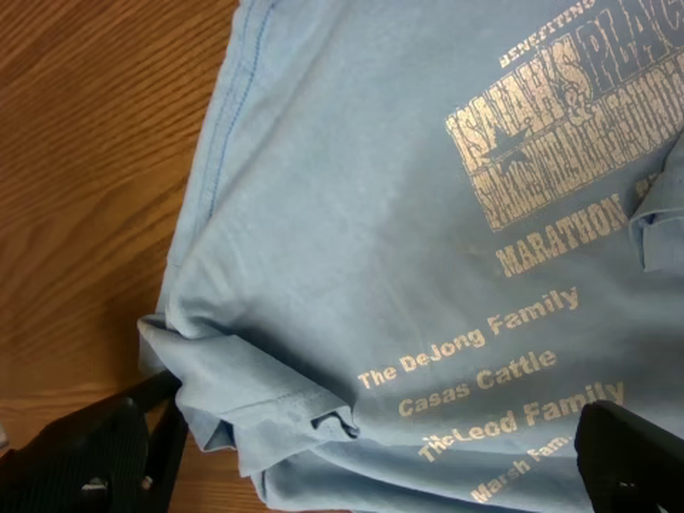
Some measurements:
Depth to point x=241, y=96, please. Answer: 21.9 cm
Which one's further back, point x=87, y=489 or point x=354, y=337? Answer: point x=354, y=337
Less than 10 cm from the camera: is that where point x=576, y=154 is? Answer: no
